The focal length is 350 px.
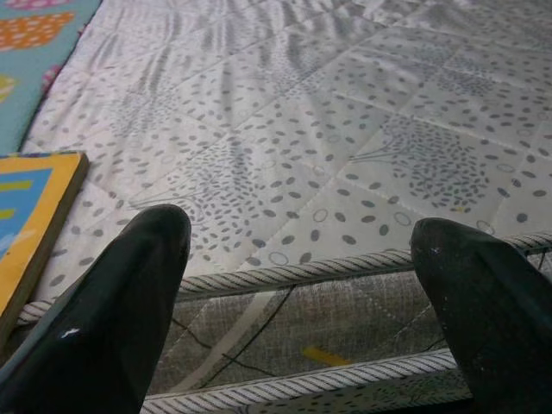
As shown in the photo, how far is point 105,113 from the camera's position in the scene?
0.319m

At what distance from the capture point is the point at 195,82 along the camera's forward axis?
0.351 metres

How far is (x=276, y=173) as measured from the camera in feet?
0.820

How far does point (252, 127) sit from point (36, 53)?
31.9 centimetres

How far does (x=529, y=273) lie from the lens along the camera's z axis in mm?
64

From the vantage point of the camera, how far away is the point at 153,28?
18.27 inches

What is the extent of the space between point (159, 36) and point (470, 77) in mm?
368

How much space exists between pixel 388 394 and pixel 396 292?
0.347 feet

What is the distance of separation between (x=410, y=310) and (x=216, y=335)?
0.359 feet

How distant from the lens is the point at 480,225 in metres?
0.211

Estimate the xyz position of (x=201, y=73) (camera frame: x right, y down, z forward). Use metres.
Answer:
(-0.081, -0.140, 0.363)

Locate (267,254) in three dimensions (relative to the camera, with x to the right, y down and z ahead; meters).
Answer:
(-0.006, 0.027, 0.202)

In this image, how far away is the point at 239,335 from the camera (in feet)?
0.627

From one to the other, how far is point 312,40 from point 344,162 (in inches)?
9.11

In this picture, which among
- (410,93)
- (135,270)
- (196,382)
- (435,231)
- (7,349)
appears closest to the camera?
(135,270)

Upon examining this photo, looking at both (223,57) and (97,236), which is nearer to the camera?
(97,236)

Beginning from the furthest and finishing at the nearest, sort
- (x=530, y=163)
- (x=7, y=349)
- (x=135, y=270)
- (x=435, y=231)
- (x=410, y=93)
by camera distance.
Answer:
1. (x=410, y=93)
2. (x=530, y=163)
3. (x=7, y=349)
4. (x=435, y=231)
5. (x=135, y=270)

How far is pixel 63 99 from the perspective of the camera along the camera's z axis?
0.339 m

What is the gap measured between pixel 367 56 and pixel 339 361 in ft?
1.027

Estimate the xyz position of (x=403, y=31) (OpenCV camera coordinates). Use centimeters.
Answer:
(15.2, -21.6, 42.2)

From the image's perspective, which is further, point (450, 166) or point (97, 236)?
point (450, 166)

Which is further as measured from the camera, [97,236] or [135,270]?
[97,236]

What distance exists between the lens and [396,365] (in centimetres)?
21.2
